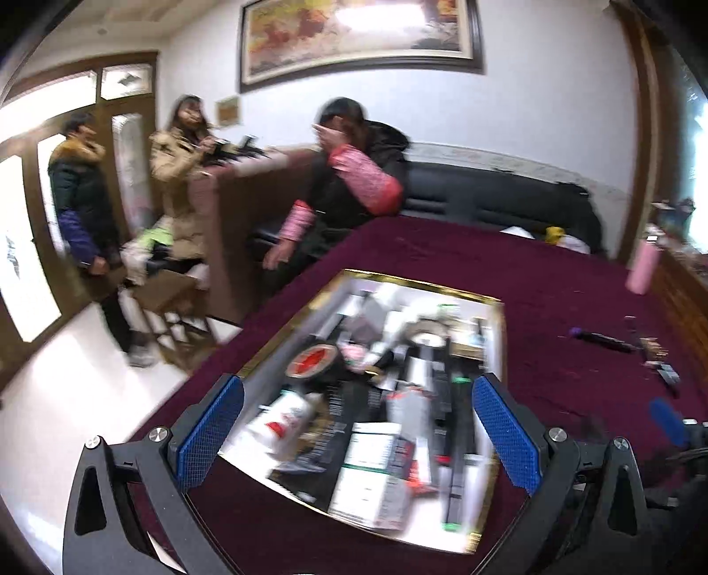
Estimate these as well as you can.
Q: From the camera, how far is the red tape roll at pixel column 312, row 359?
A: 0.25 metres
Q: how far apart the surface at column 431, row 366 and the red tape roll at pixel column 312, row 359
A: 0.12 metres
Q: What is the depth value of the gold-rimmed box at pixel column 499, row 336?
A: 0.27 metres
